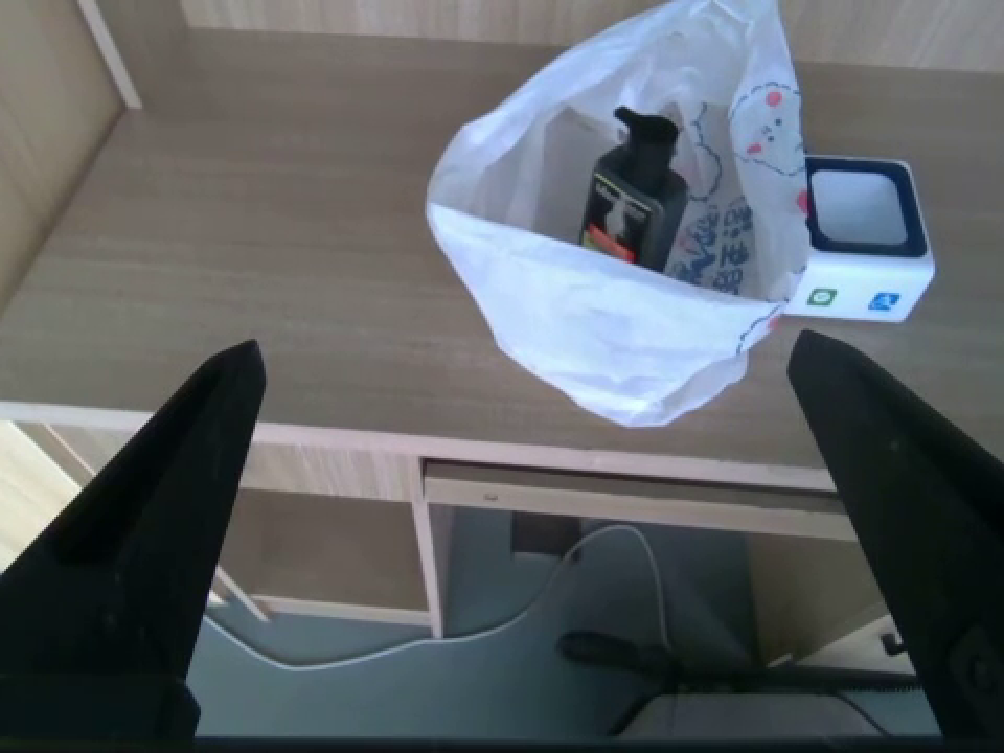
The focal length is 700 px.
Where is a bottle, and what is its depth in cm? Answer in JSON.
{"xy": [639, 189], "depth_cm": 45.5}
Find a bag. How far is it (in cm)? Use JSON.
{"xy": [634, 335], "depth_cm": 42.4}
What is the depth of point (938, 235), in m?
0.584
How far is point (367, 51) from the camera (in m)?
0.716
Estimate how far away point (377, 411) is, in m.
0.473
